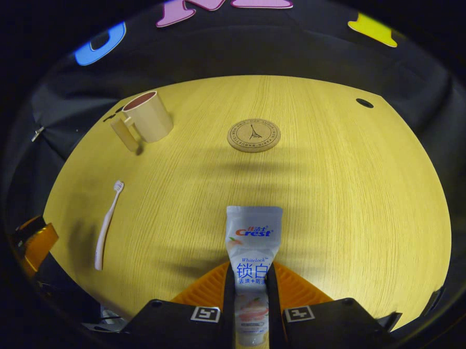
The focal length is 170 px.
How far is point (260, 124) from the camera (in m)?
0.285
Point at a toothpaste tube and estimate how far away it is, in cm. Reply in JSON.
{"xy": [252, 220], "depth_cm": 14.1}
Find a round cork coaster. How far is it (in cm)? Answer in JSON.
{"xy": [254, 134], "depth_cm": 27.1}
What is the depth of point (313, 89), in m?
0.357
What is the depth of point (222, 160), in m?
0.252
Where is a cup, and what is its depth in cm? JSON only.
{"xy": [143, 115], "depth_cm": 23.3}
